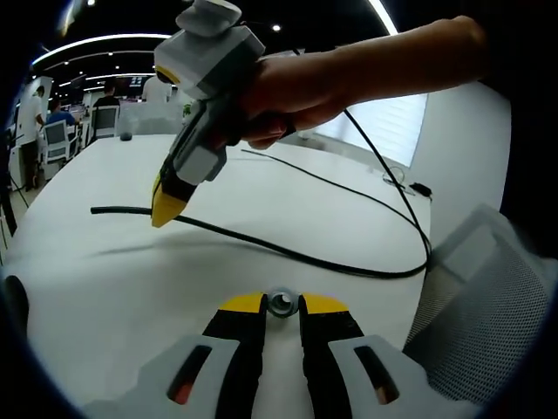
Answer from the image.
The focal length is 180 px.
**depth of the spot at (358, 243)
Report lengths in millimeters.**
It's about 272 millimeters away.

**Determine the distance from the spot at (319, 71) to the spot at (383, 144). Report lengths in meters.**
My estimate is 2.681 meters.

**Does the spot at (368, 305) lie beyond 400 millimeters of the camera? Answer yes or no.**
No

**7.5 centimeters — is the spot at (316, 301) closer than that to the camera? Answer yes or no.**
No

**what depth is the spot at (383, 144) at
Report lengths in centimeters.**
Close to 220.8 centimeters.

